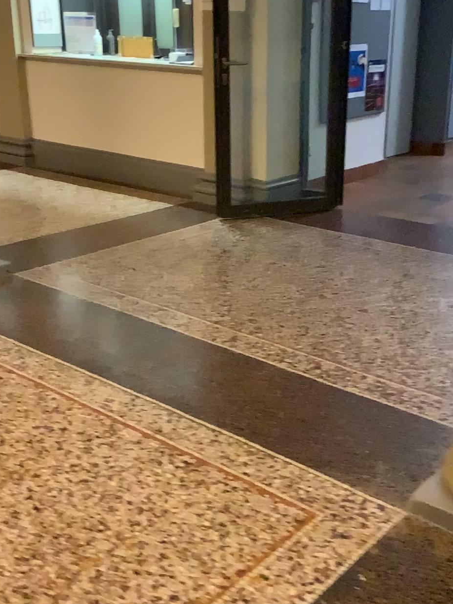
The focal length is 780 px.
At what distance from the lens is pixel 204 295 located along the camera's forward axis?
394 cm

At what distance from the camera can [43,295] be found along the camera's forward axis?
395 cm

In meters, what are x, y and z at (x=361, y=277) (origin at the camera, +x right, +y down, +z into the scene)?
(0.74, -0.14, 4.19)

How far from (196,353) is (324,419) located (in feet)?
2.43

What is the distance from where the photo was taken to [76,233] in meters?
4.99

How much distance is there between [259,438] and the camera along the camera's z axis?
2.64 metres

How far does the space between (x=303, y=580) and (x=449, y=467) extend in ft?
1.76

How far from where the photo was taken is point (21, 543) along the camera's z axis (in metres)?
2.13

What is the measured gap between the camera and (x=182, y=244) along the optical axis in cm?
480

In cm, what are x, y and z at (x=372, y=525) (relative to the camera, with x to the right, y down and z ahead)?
(41, 63, 217)

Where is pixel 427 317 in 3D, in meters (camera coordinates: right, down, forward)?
(0.95, 0.07, 3.61)

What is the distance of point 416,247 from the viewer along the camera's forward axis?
15.5ft

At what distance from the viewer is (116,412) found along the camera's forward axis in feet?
9.23

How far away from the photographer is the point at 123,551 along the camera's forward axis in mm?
2095

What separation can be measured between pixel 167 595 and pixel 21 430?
0.98 meters

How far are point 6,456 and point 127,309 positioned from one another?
131 cm
